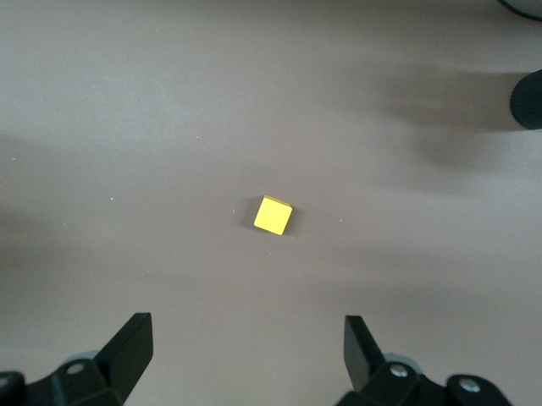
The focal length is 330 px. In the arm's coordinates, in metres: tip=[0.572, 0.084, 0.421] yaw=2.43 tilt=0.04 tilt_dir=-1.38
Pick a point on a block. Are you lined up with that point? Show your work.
Block: pixel (273, 215)
Spot straight below the gripper: (271, 219)
Error right in the picture ≈ 0.004 m
Error up in the picture ≈ 0.007 m
Picture right, in the arm's axes = (cos(yaw), sin(yaw)) = (cos(2.43), sin(2.43)) = (-0.757, 0.653)
Picture up, in the arm's axes = (-sin(yaw), cos(yaw)) = (-0.653, -0.757)
Move = error right × picture right + error up × picture up = 0.004 × (-0.757, 0.653) + 0.007 × (-0.653, -0.757) = (-0.008, -0.003) m
Target = tip + move = (0.572, 0.084) + (-0.008, -0.003) = (0.564, 0.081) m
Length of the move = √((-0.008)² + (-0.003)²) = 0.009 m
Lined up (within 0.02 m)? 0.009 < 0.02, so yes
